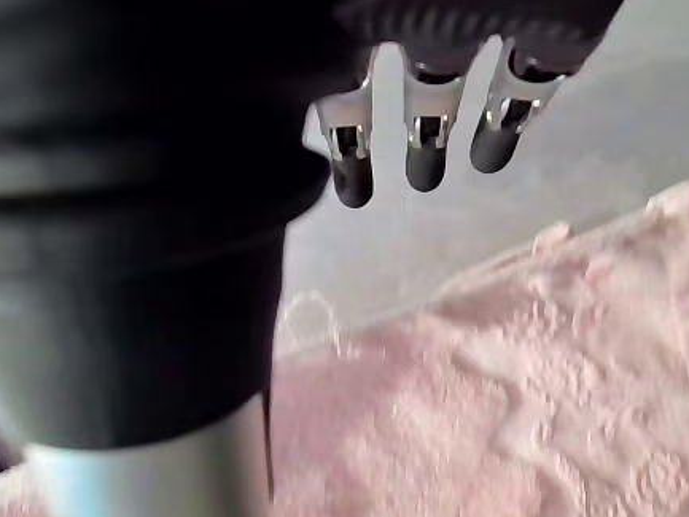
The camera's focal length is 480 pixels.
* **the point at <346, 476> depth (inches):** 9.4
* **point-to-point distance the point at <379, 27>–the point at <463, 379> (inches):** 8.5
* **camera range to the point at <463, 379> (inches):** 9.9
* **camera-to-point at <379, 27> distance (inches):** 2.6
